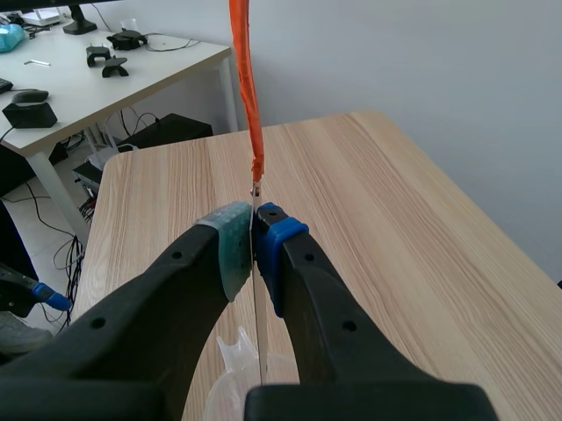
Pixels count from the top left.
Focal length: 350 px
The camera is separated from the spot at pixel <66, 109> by 34 inches.
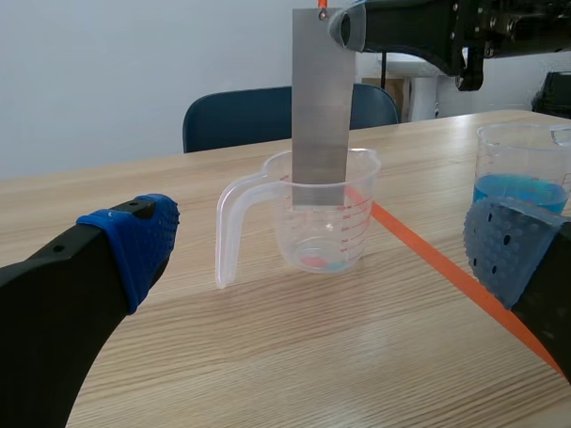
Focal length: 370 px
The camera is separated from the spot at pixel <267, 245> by 14 inches.
